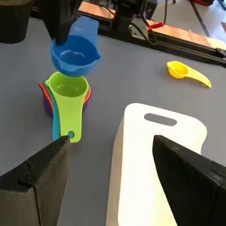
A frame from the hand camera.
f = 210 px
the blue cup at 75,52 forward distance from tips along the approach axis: 20.2 cm
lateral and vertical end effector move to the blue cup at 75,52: left 3.8 cm and up 3.6 cm
